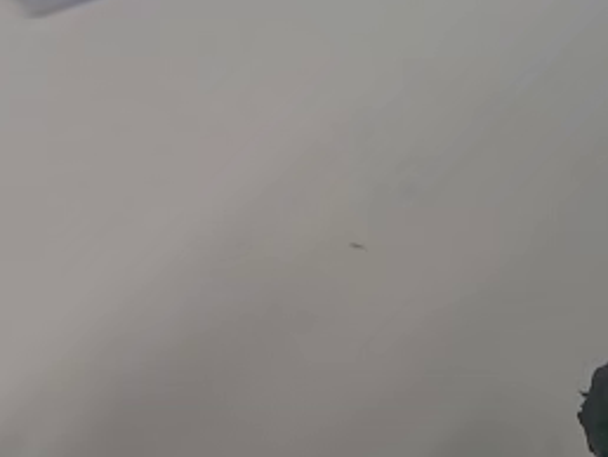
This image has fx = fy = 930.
Tell me how far into the scene pixel (x=62, y=50) sits, measured from the camera. Use millimeters. Roughly is fine. -> 187
Which has the lower depth value, pixel (x=86, y=17) or pixel (x=295, y=418)? -> pixel (x=295, y=418)
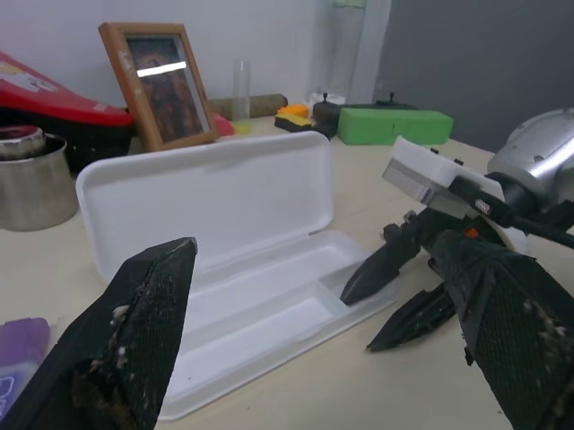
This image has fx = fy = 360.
Tell me how far into the scene pixel (x=273, y=203) sits, measured from the camera. Use millimeters. Roughly is fine. -> 318
Which has the lower depth value, pixel (x=192, y=383) or pixel (x=313, y=55)? -> pixel (x=192, y=383)
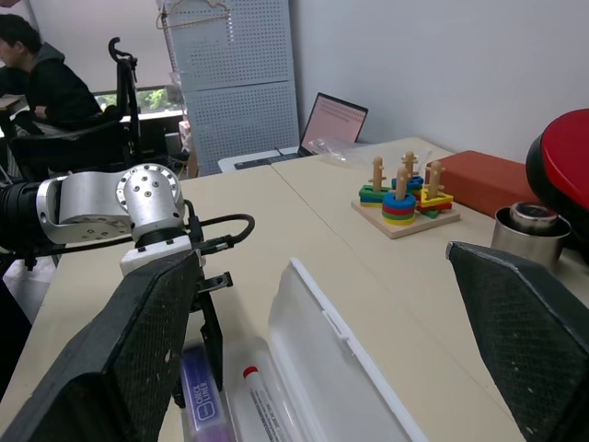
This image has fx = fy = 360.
Tell me how far into the scene pixel (x=380, y=204) sits, measured from the camera. Use millimeters. Roughly is fine. -> 586
Which has the lower depth value, pixel (x=226, y=15) or pixel (x=98, y=336)? -> pixel (x=98, y=336)
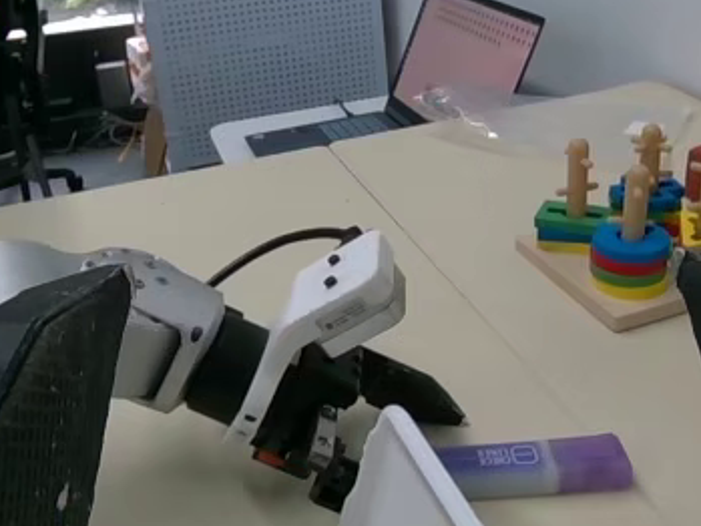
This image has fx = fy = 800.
Tell me how far into the scene pixel (x=145, y=488) sits, measured from the camera. Use millimeters. Roughly is fine. -> 397
Which has the lower depth value, pixel (x=33, y=338) or pixel (x=462, y=261)? -> pixel (x=33, y=338)
